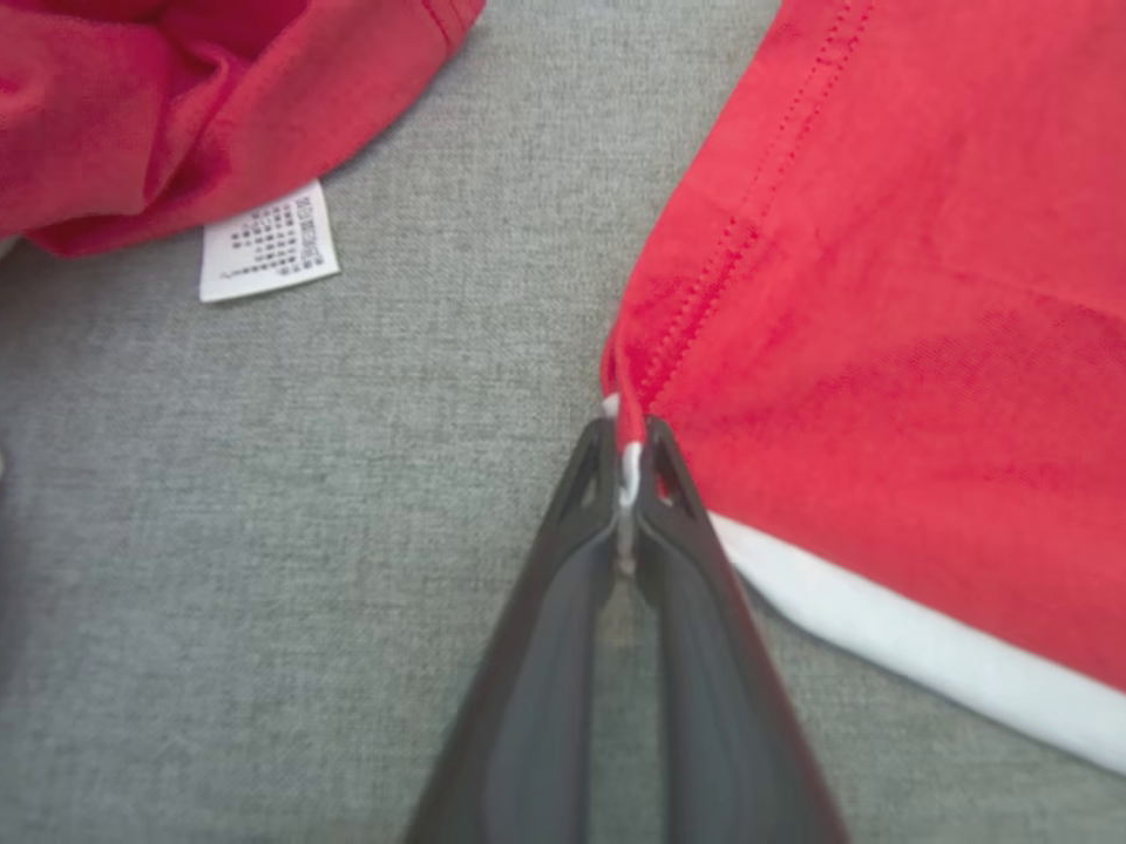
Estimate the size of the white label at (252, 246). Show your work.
True size ≈ 2.6 cm
Endpoints: (203, 260), (330, 226)
Size in pixels = √((330 - 203)² + (260 - 226)²) = 131 px
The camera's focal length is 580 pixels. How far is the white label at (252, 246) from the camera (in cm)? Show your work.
Distance = focal length · true size / size in pixels = 580 · 2.6 / 131 = 11.5 cm
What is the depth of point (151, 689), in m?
0.090
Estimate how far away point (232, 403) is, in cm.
10.5
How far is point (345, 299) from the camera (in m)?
0.112
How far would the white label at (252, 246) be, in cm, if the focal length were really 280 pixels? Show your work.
Distance = focal length · true size / size in pixels = 280 · 2.6 / 131 = 5.6 cm
